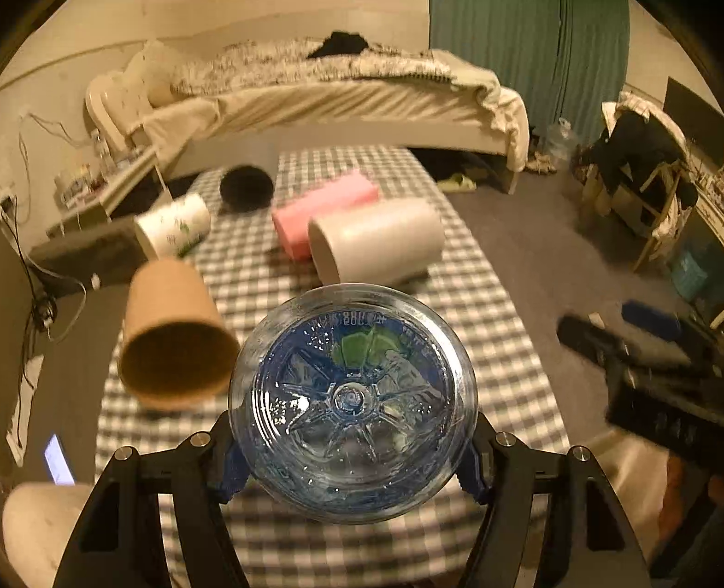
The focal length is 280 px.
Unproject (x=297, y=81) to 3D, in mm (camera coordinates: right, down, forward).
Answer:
(-263, -918, 945)

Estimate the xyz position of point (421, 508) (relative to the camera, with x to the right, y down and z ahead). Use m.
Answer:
(0.039, 0.132, 0.137)

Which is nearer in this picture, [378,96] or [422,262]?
[422,262]

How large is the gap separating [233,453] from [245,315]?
17.4cm

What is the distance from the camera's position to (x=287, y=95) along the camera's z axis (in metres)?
0.941

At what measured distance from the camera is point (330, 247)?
7.60 inches

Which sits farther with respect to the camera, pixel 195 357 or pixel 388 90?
pixel 388 90

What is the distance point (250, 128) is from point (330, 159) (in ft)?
2.842

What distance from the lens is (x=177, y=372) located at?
184 mm

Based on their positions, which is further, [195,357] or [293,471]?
[195,357]

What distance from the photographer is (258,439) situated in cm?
7.6

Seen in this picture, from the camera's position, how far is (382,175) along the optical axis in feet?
1.305

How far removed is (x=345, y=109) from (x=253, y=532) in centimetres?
130.7

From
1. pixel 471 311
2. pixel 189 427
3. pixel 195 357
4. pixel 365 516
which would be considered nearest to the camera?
pixel 365 516

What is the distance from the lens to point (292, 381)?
0.086 meters

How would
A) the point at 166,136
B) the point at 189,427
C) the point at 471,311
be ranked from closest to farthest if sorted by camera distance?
the point at 189,427
the point at 471,311
the point at 166,136

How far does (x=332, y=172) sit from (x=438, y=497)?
0.420 metres

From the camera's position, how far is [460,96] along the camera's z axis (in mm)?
1003

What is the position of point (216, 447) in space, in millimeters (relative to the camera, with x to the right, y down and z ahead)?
(-45, 47, 70)

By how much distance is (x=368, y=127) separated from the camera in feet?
3.542

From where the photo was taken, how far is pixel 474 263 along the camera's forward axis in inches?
10.88

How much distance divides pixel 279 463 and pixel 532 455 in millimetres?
79

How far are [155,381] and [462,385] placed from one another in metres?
0.205
